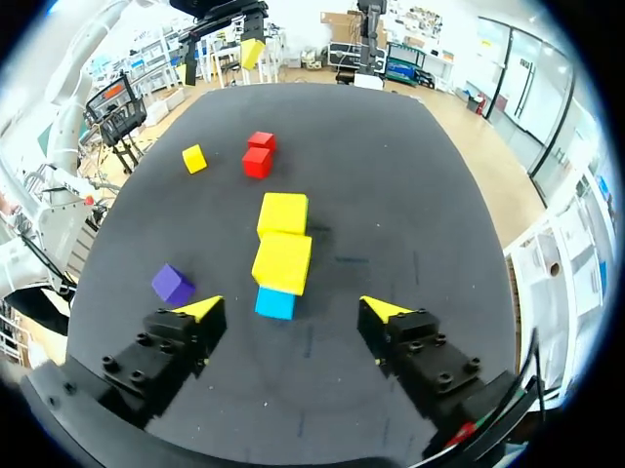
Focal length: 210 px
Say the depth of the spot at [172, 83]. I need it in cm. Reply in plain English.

Somewhere near 296.5 cm.

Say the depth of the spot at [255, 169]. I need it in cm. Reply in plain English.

Somewhere near 26.7 cm.

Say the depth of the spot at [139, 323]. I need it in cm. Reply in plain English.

Somewhere near 16.8 cm.

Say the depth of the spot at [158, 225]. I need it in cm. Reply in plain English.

Somewhere near 24.2 cm.

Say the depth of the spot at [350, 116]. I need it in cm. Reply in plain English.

Somewhere near 37.4 cm.

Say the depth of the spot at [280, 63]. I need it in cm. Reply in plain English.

Somewhere near 271.1 cm.

